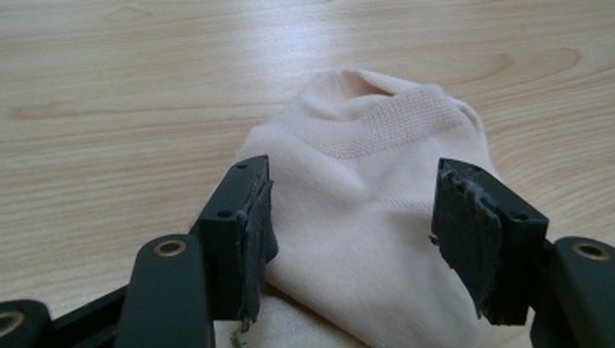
Tell me whether point <582, 144> is closer to the camera than point <159, 235>.
[1] Yes
[2] No
2
What distance is the crumpled sock near <376, 231> from the camera at?
[1] 10.3 centimeters
[2] 43.3 centimeters
[3] 5.1 centimeters
[4] 21.2 centimeters
1
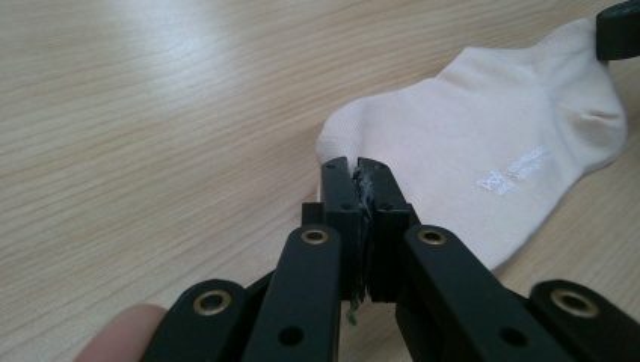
Tell me whether the sock near <483, 128> is closer to the camera than point <89, 299>.
[1] No
[2] Yes
1
What distance is point <64, 79> from the camera at?
[1] 23.8 centimeters
[2] 15.4 centimeters
[3] 9.9 centimeters
2
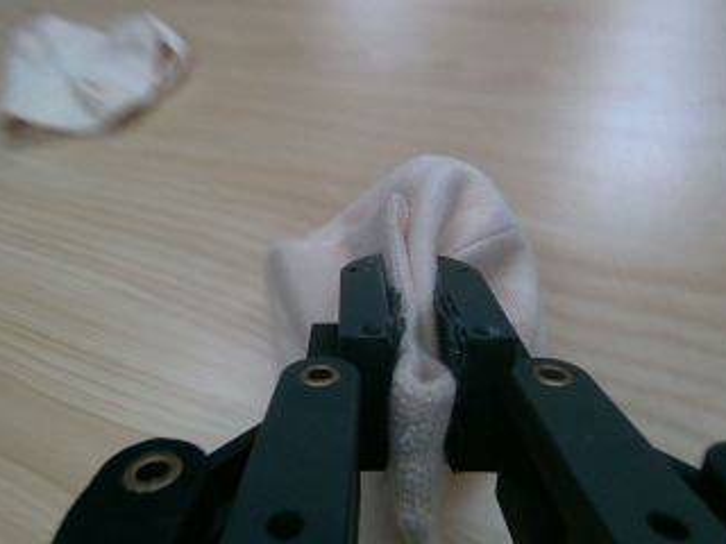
Tell me whether the pale sock near <452, 214> is closer to the camera than point <221, 268>.
[1] No
[2] Yes
2
What distance is point <271, 357> from the camera at?
[1] 15.4 centimeters
[2] 9.7 centimeters
1
